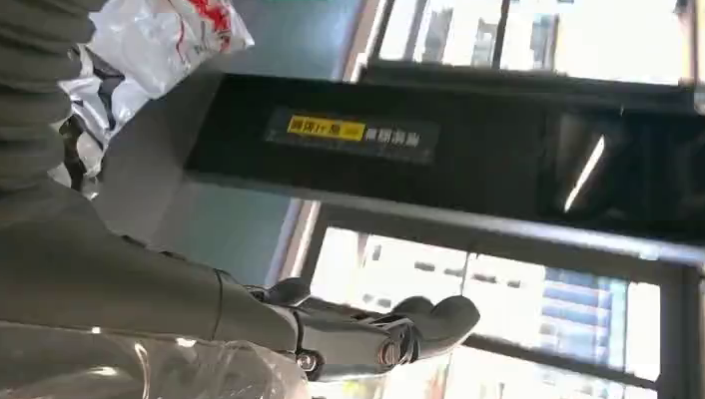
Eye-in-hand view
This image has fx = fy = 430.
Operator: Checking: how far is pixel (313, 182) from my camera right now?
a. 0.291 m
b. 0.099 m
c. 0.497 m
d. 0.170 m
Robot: c
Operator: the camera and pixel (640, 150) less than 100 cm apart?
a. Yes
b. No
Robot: a
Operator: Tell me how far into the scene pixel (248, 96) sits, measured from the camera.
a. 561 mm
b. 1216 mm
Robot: a
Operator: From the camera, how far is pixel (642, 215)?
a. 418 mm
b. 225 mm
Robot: a
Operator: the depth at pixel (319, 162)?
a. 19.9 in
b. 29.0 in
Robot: a
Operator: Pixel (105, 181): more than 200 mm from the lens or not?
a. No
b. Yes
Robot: b
